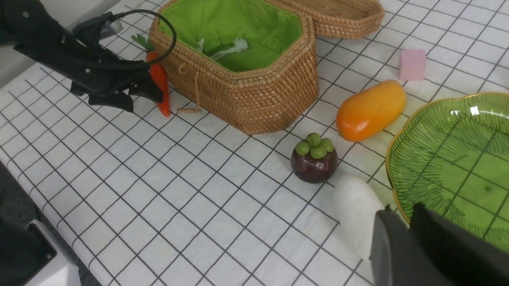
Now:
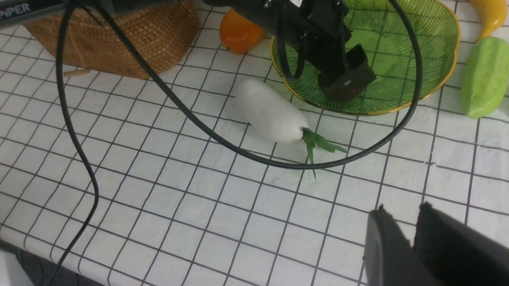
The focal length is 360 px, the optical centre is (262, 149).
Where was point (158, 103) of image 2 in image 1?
[253, 164]
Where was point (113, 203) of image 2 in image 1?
[179, 256]
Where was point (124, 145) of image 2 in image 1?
[208, 198]
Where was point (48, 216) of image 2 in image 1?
[119, 244]
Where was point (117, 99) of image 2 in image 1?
[217, 147]
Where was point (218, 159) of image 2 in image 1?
[294, 251]
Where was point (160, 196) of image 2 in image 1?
[226, 267]
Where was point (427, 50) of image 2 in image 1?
out of view
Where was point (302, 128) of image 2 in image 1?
hidden
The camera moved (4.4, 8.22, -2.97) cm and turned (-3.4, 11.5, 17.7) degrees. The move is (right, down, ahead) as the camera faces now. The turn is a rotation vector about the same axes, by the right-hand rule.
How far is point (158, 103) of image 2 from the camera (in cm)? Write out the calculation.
Same point in image 1: (253, 164)
Lens distortion: small
With the camera's turn undone = (253, 164) rotated by (3.4, -11.5, -17.7) degrees = (182, 156)
Parallax in y = 156 − 103 = 53 px
Pixels from centre = 156 − 149 = 7 px
Depth = (focal length × move down − pixels from centre × move ahead) / parallax = (360 × 8.22 − 7 × (-2.97)) / 53 = (2959.2 − (-20.79)) / 53 = 2979.99 / 53 = 56.2 cm
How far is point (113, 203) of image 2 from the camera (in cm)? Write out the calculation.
Same point in image 1: (179, 256)
Lens distortion: small
With the camera's turn undone = (179, 256) rotated by (3.4, -11.5, -17.7) degrees = (138, 271)
Parallax in y = 271 − 203 = 68 px
Pixels from centre = 271 − 149 = 122 px
Depth = (focal length × move down − pixels from centre × move ahead) / parallax = (360 × 8.22 − 122 × (-2.97)) / 68 = (2959.2 − (-362.34)) / 68 = 3321.54 / 68 = 48.8 cm
